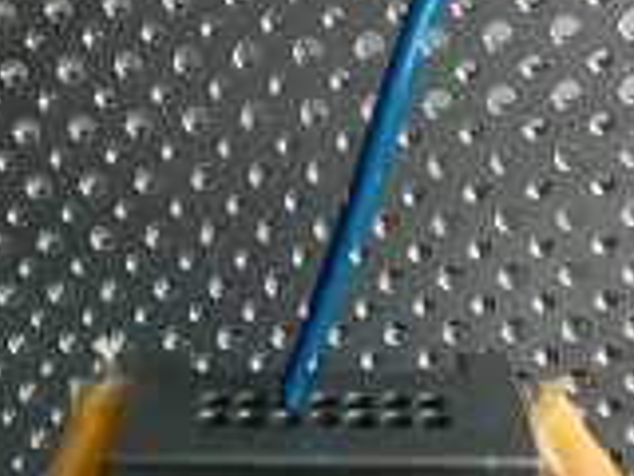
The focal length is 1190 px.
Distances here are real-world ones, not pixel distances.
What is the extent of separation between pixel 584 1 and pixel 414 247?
9.7 centimetres

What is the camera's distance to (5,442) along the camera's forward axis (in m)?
0.454

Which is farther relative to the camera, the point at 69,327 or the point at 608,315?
the point at 69,327

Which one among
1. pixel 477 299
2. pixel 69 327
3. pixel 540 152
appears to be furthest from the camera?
pixel 69 327

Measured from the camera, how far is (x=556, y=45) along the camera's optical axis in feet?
1.200

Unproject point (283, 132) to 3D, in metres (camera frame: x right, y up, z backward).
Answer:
(-0.011, 0.034, -0.390)

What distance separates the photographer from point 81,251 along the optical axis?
418 millimetres

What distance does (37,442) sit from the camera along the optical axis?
0.454 m

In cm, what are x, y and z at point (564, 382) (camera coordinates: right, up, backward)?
(8.5, -5.0, -40.8)

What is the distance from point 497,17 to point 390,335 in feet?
0.380

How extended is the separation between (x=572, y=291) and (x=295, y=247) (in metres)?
0.094

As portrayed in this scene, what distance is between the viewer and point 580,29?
0.363 m

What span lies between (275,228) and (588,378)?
11.9 centimetres

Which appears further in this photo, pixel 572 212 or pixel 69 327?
pixel 69 327

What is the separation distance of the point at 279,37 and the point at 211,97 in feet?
0.099

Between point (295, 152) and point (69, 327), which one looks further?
point (69, 327)

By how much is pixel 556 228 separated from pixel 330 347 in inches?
3.49

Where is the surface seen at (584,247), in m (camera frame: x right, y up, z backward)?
(0.087, -0.003, -0.389)

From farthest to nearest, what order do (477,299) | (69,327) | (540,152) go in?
(69,327), (477,299), (540,152)

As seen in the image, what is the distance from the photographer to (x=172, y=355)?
1.404 feet

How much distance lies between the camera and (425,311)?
40.8cm

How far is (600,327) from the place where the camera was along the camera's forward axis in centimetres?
39.8

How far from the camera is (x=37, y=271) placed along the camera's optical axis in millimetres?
424
